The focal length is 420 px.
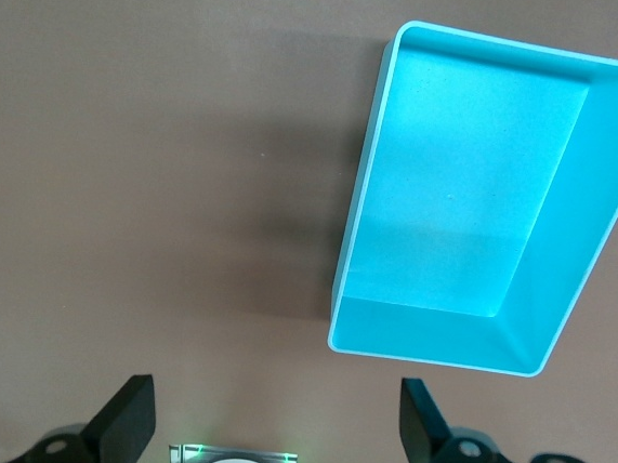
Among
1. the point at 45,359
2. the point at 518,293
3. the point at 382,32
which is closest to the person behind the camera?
the point at 382,32

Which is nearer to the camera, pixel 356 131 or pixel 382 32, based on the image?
pixel 382 32

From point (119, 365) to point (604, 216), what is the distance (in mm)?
605

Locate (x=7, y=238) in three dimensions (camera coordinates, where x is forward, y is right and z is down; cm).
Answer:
(50.0, -36.4, 0.9)

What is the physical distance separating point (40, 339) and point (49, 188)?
0.719ft

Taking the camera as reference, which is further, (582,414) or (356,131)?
(582,414)

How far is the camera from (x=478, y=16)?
412 mm

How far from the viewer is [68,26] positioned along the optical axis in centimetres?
41.4

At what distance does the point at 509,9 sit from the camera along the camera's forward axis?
41.0 cm

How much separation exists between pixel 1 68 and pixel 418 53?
426 mm

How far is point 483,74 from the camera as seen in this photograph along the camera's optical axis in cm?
43.0

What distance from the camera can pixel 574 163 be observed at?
44.4 cm

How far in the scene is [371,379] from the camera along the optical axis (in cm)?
58.5

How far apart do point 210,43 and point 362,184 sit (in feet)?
0.69

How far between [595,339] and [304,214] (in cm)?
43.2

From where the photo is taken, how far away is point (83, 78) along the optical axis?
0.43 m

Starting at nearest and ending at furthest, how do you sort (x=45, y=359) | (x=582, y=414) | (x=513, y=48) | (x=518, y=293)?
(x=513, y=48)
(x=518, y=293)
(x=45, y=359)
(x=582, y=414)

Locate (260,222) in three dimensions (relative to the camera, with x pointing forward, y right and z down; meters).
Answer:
(0.494, -0.057, -0.011)

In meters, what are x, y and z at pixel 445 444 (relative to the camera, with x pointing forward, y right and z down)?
(0.110, 0.036, 0.057)

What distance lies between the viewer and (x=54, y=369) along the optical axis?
57.6cm

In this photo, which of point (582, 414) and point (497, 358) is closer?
point (497, 358)

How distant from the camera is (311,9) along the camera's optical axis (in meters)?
0.41

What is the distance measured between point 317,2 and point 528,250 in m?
0.37
